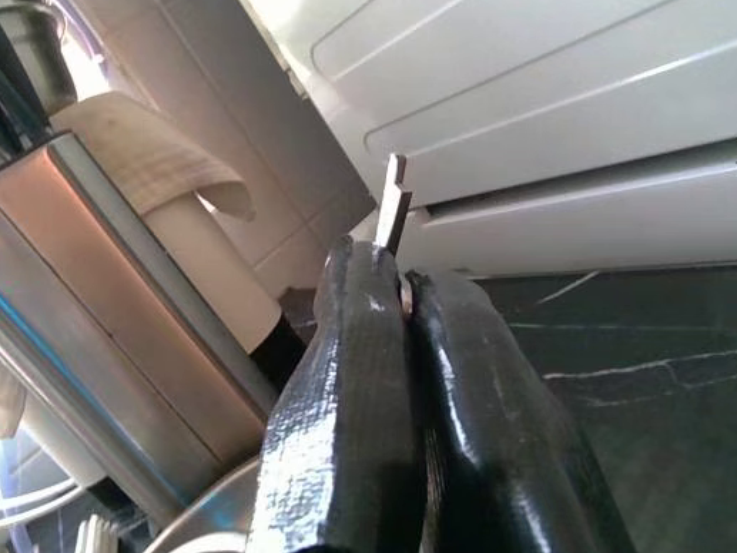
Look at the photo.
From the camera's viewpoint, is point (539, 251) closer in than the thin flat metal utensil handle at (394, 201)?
no
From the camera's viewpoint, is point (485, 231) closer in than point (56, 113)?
no
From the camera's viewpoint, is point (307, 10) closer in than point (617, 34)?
no
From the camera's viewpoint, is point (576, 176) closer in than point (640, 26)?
no
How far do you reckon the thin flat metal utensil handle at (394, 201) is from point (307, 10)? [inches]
12.9 inches
